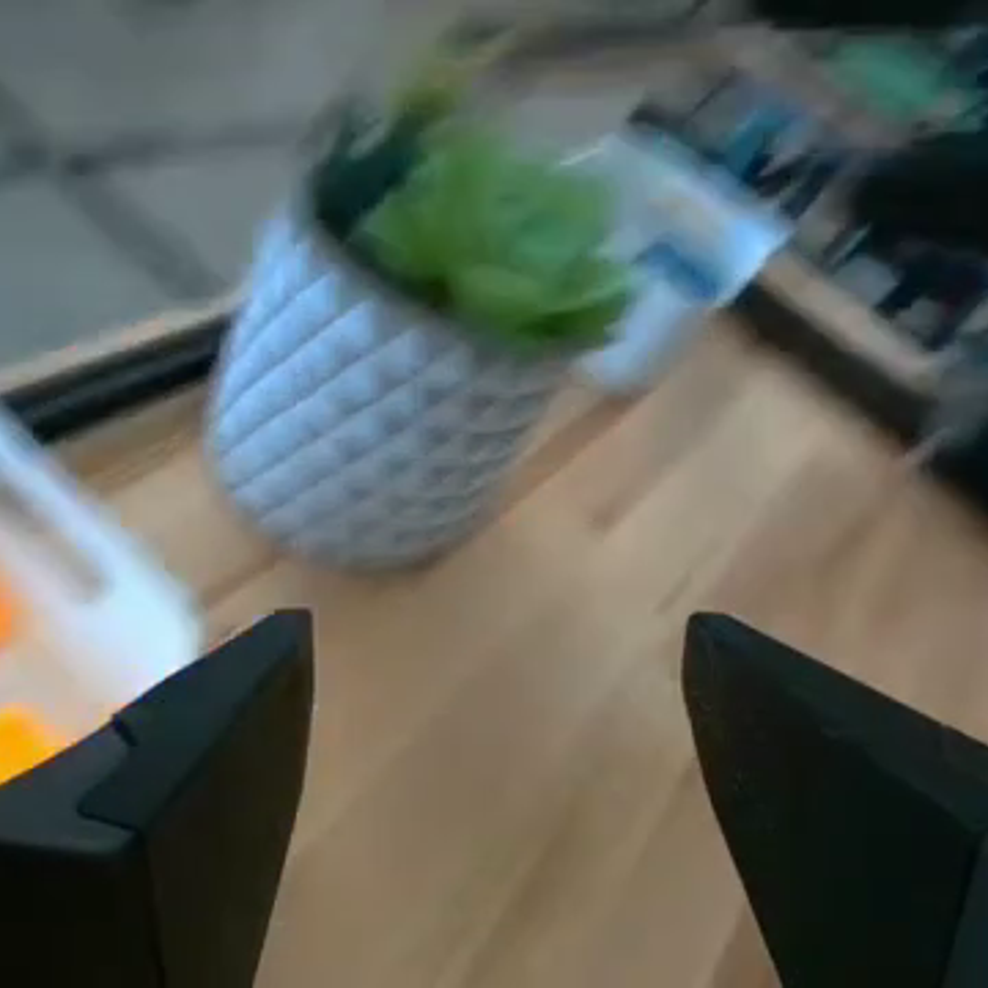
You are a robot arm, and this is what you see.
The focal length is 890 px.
**Which side would I find the potted plant seen at (404,358) on relative to my fingers, left or right?**
left

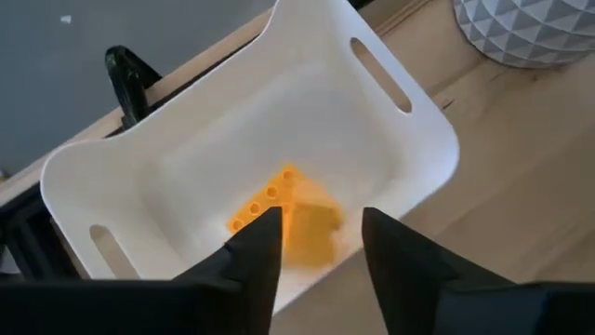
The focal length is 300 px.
**Which side would I find the white tray seen at (390,140) on relative to my fingers, left or right?**
right

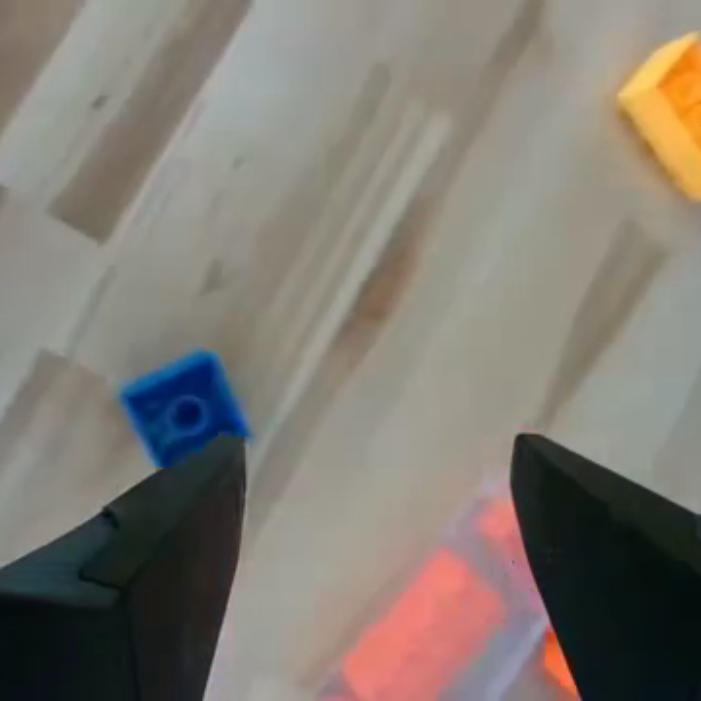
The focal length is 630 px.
**Which side would I find the small blue block on relative to my fingers, left or right?**
left

